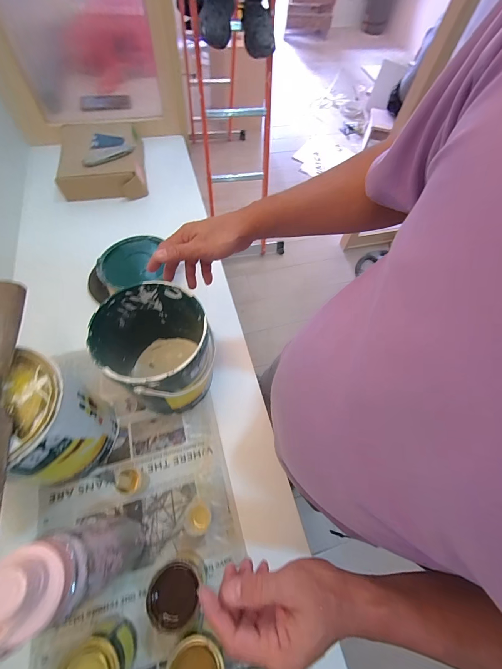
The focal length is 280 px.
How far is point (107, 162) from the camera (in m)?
0.82
